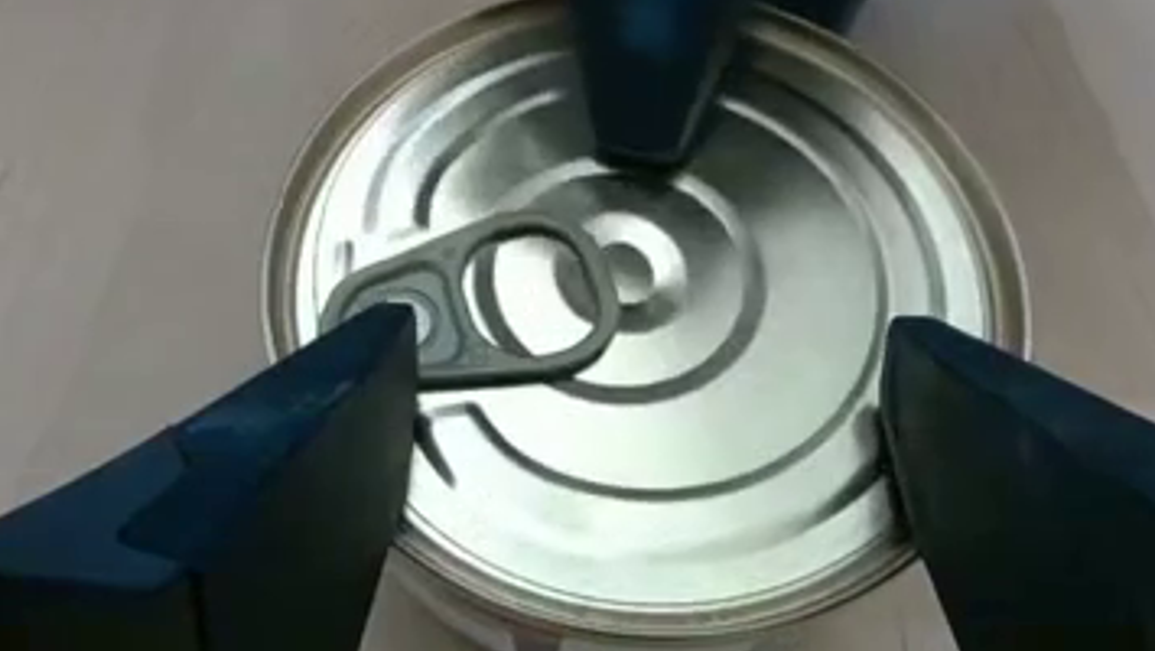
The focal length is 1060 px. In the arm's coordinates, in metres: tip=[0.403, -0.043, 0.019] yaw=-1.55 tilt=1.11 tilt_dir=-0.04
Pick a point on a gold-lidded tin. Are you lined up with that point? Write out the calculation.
Gold-lidded tin: pixel (649, 499)
Spot straight below the gripper: (648, 373)
Error right in the image ≈ 0.000 m
Error up in the image ≈ -0.013 m
Image right, in the arm's axes = (cos(yaw), sin(yaw)) = (cos(-1.55), sin(-1.55)) = (0.021, -1.000)
Image up, in the arm's axes = (-sin(yaw), cos(yaw)) = (1.000, 0.021)
Move = error right * image right + error up * image up = 0.000 * (0.021, -1.000) + (-0.013) * (1.000, 0.021) = (-0.013, 0.000) m
Goal = tip + move = (0.403, -0.043) + (-0.013, 0.000) = (0.390, -0.043) m
Distance to move = sqrt((-0.013)^2 + 0.000^2) = 0.013 m
Lined up (within 0.02 m)? 0.013 < 0.02, so yes
